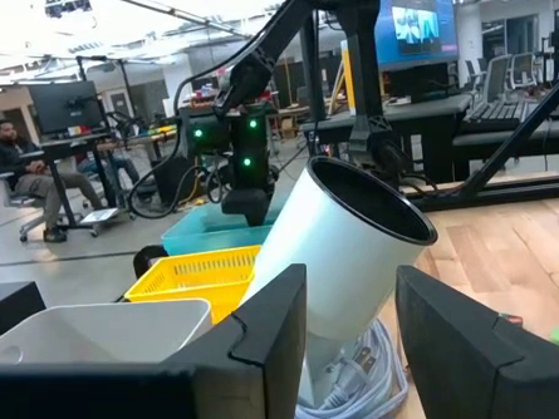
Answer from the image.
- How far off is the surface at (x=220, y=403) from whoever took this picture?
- roughly 4.2 centimeters
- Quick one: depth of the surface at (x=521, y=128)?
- roughly 79.5 centimeters
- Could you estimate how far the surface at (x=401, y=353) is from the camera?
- roughly 41.5 centimeters
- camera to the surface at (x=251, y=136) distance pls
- roughly 62.1 centimeters
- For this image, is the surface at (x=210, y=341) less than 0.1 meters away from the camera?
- yes
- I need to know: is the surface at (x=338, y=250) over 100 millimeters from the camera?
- yes
